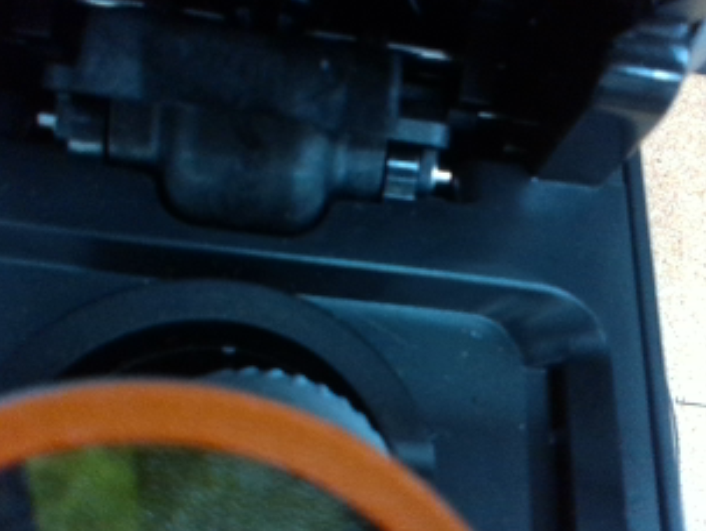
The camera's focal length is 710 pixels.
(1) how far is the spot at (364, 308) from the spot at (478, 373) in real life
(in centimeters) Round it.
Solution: 2 cm.
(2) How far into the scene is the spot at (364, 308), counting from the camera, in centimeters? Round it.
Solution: 10 cm.
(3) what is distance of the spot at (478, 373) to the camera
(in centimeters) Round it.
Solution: 10 cm.
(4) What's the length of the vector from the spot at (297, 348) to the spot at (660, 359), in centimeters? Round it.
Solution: 5 cm.
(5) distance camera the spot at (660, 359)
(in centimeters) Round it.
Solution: 10 cm.
